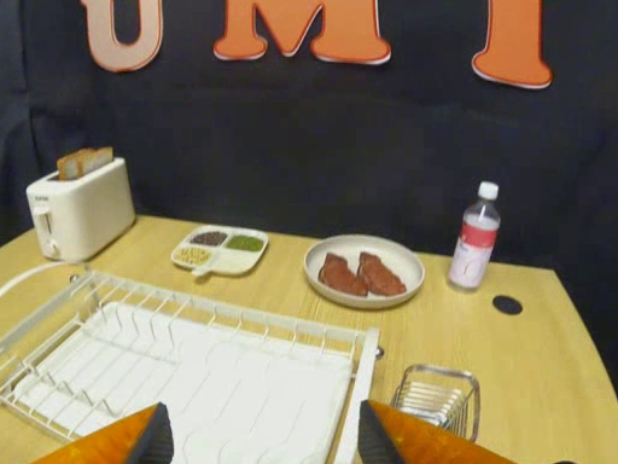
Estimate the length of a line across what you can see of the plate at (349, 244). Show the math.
True size ≈ 19.6 cm
Edge pixels: (305, 271), (424, 271)
Size in the image = 424 - 305 = 119 px
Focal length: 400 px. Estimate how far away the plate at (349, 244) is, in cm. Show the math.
Depth = focal length · true size / size in the image = 400 · 19.6 / 119 = 65.9 cm
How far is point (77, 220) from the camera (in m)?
0.634
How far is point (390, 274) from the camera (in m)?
0.602
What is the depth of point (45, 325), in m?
0.490
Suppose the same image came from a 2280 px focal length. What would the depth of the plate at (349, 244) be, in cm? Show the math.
Depth = focal length · true size / size in the image = 2280 · 19.6 / 119 = 375.5 cm
